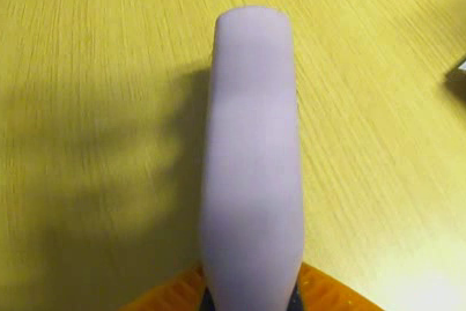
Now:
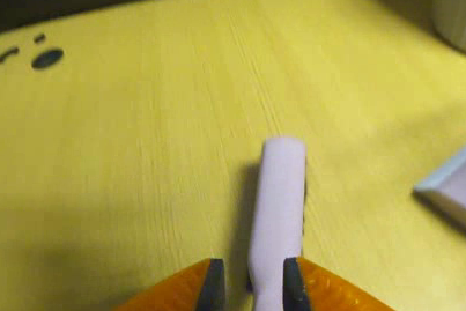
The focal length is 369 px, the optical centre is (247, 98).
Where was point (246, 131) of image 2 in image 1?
[208, 12]
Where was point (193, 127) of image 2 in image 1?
[137, 12]
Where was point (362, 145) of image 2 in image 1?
[365, 24]
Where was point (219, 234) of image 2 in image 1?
[174, 151]
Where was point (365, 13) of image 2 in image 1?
out of view
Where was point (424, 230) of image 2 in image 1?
[461, 137]
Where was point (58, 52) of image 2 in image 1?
out of view
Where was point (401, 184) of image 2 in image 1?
[421, 68]
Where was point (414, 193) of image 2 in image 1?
[445, 78]
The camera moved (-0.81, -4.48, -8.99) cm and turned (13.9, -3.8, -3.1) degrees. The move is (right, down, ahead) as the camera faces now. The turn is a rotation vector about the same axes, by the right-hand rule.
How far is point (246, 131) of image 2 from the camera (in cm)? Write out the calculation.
Same point in image 1: (208, 12)
Lens distortion: too large to triangulate
Depth ≈ 36.3 cm
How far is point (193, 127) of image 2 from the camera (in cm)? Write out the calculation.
Same point in image 1: (137, 12)
Lens distortion: too large to triangulate
Depth ≈ 37.0 cm
